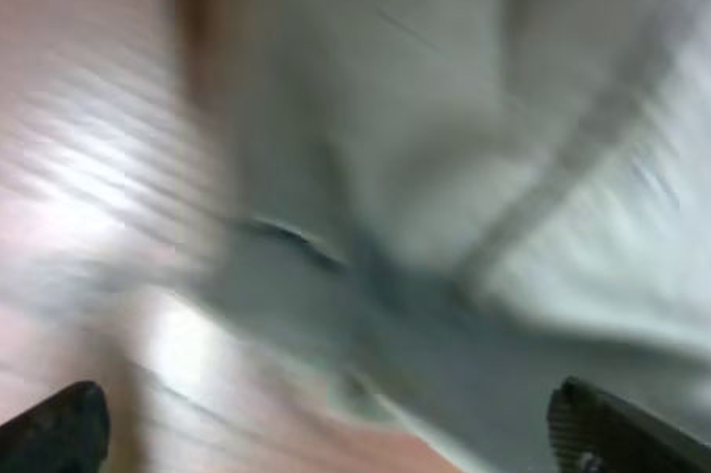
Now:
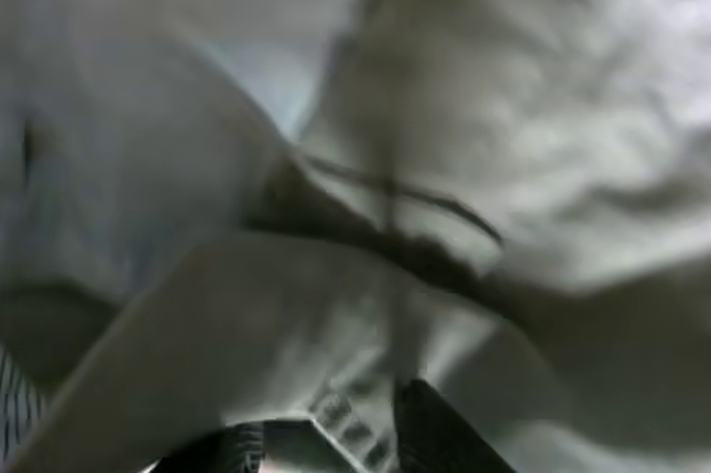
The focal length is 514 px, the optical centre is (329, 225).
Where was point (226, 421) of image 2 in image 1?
on the gripper
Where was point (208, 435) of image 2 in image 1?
on the gripper
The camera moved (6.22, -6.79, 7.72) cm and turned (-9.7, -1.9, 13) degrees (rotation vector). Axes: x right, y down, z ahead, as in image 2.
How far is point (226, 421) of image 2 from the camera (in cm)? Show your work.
Match in image 1: it moves with the camera, so can't triangulate
Estimated depth ≈ 7.5 cm
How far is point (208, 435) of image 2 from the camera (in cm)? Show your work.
Match in image 1: it moves with the camera, so can't triangulate
Estimated depth ≈ 7.1 cm
